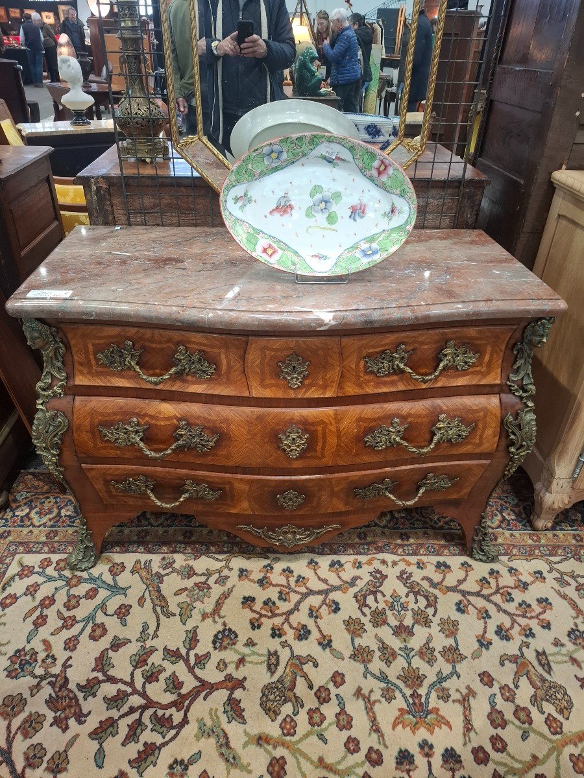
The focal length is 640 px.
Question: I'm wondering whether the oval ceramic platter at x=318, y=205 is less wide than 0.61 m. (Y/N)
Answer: Y

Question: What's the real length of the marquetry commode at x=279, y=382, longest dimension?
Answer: I make the marquetry commode at x=279, y=382 about 1.08 m.

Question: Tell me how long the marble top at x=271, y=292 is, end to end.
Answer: It comes to about 1.13 m.

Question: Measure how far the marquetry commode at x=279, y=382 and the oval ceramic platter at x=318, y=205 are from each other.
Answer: Just about 0.41 m.

